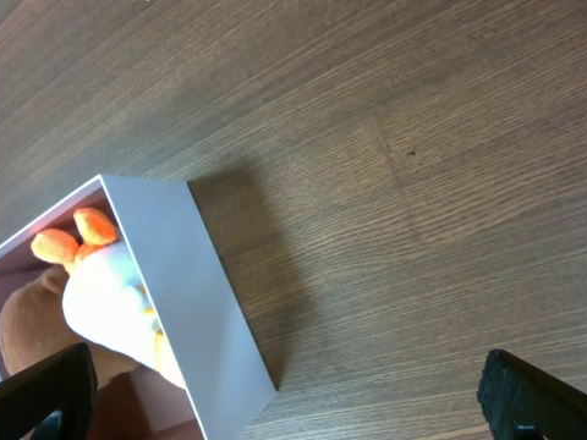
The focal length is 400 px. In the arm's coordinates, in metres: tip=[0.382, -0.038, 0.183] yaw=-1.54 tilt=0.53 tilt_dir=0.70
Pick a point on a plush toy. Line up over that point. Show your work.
Plush toy: at (107, 306)
Going straight down, the gripper lands at: (391, 262)
Error right in the image ≈ -0.192 m
Error up in the image ≈ -0.033 m
Image right, in the arm's axes = (cos(yaw), sin(yaw)) = (cos(-1.54), sin(-1.54)) = (0.031, -1.000)
Image up, in the arm's axes = (-sin(yaw), cos(yaw)) = (1.000, 0.031)
Move = error right × image right + error up × image up = -0.192 × (0.031, -1.000) + (-0.033) × (1.000, 0.031) = (-0.039, 0.191) m
Goal = tip + move = (0.382, -0.038) + (-0.039, 0.191) = (0.343, 0.153) m
Length of the move = √((-0.039)² + 0.191²) = 0.195 m
Already lined up (within 0.02 m)? 0.195 ≥ 0.02, so no
